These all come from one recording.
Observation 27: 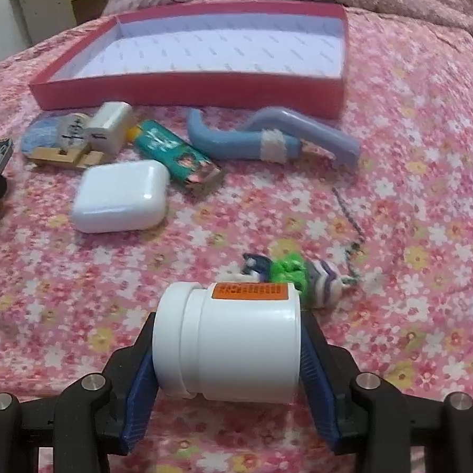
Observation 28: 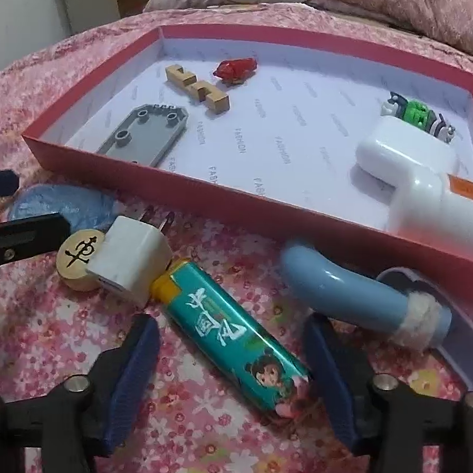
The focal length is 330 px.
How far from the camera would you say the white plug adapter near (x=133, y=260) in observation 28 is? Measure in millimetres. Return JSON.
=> {"answer_mm": 123}
